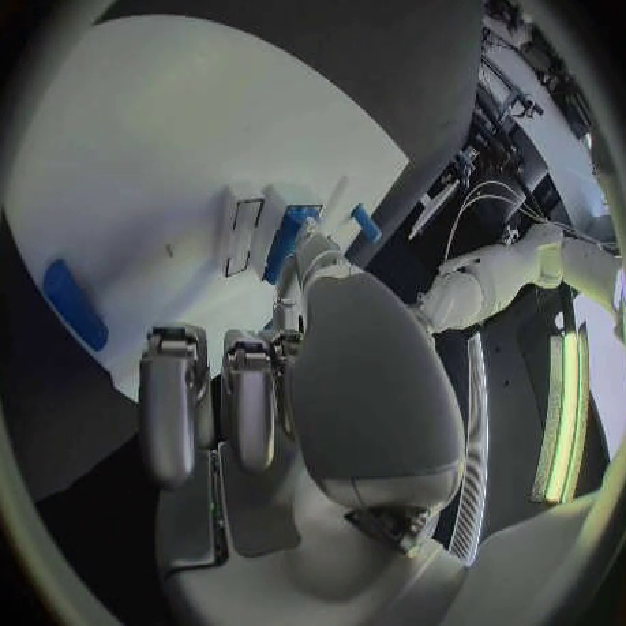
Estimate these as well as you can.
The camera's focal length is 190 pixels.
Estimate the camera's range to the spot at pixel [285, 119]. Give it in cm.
Somewhere near 8.1 cm.
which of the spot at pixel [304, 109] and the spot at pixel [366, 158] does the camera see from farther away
I think the spot at pixel [366, 158].
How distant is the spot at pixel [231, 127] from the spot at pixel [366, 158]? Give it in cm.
Approximately 14.7 cm.
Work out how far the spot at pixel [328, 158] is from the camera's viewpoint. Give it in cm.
It's 12.9 cm away.
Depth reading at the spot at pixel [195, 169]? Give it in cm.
It's about 6.8 cm away.
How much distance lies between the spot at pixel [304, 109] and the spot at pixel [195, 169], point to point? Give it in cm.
Estimated: 6.8 cm.
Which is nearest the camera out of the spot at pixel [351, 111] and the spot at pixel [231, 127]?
It's the spot at pixel [231, 127].
